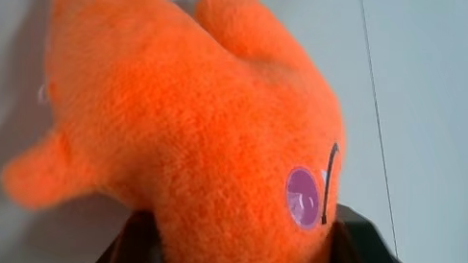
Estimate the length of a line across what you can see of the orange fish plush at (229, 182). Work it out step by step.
Real span ≈ 6.3 cm
Edges: (46, 136), (336, 210)
Apparent span = √((336 − 46)² + (210 − 136)²) = 299 px
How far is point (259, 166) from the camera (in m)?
0.070
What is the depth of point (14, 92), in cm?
10.1
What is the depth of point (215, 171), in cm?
7.0
